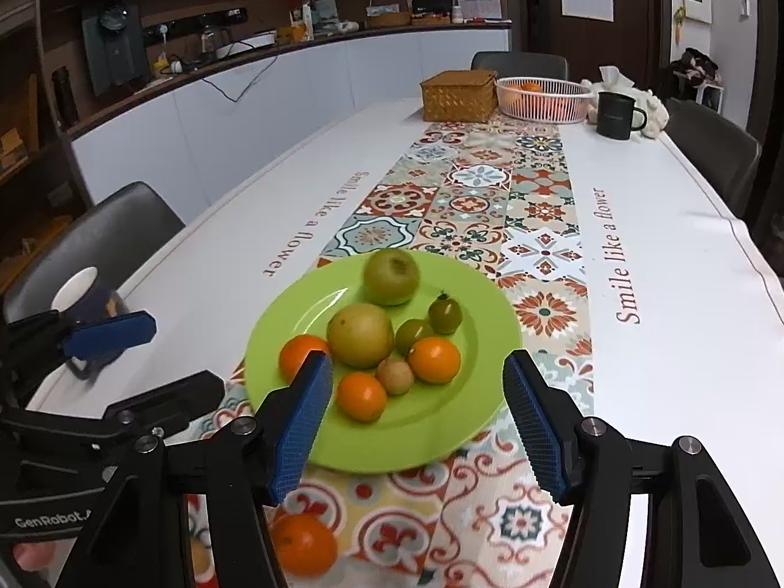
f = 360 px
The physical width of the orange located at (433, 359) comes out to 3.6 centimetres.
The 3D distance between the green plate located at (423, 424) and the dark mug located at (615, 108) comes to 73.5 centimetres.
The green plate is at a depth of 21.4 centimetres.
